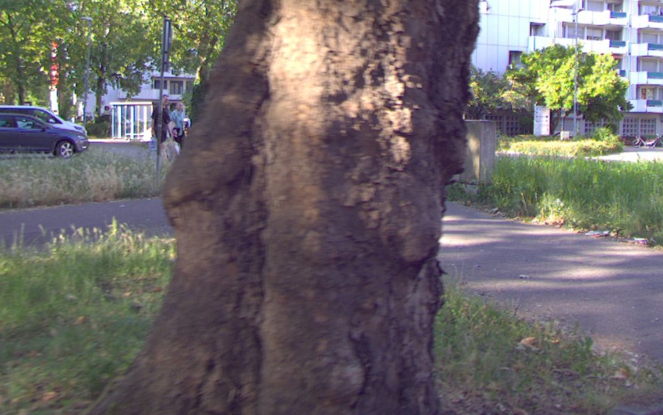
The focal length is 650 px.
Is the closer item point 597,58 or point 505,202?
point 505,202

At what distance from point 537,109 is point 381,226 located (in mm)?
49562

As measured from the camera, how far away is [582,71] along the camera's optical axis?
2126 inches

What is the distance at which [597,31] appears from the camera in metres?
65.0

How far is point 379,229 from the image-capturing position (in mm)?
8515

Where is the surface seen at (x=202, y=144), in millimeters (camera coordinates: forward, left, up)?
(2466, 496, 233)

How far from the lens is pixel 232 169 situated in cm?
243

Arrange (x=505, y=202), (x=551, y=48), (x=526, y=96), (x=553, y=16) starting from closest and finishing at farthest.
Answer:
(x=505, y=202) < (x=526, y=96) < (x=551, y=48) < (x=553, y=16)

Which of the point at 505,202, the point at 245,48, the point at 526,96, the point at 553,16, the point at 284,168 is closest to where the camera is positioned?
the point at 284,168

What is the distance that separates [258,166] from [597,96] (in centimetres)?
5947

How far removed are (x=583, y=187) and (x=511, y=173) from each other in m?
1.34

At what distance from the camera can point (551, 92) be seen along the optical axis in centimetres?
5281

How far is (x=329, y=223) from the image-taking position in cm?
856

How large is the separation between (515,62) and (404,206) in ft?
172

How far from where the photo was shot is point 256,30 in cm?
249

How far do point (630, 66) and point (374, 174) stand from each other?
58319 millimetres

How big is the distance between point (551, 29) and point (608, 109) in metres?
10.6

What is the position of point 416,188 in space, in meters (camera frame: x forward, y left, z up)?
(12.70, -1.63, 0.36)

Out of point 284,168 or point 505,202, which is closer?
point 284,168

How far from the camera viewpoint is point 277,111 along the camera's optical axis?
7.79 feet

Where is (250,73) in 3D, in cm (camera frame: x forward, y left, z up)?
(249, 31, 50)

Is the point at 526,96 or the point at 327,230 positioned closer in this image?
the point at 327,230

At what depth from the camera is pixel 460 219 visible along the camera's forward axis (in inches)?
378
